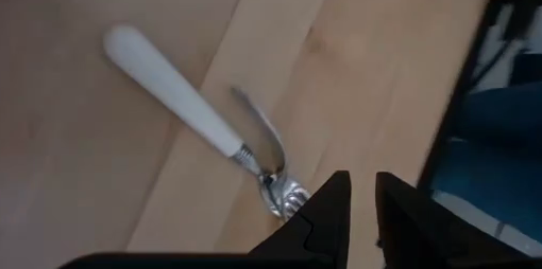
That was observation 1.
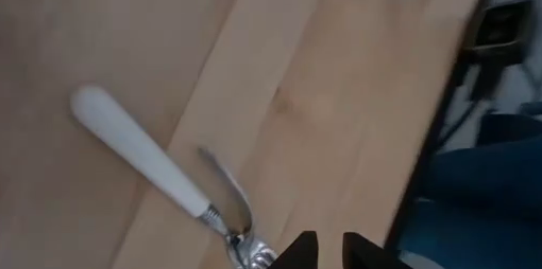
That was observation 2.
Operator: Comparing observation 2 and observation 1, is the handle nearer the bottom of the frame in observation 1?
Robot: No
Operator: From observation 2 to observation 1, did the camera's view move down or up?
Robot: Down
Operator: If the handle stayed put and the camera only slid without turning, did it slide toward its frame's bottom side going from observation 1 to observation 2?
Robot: No
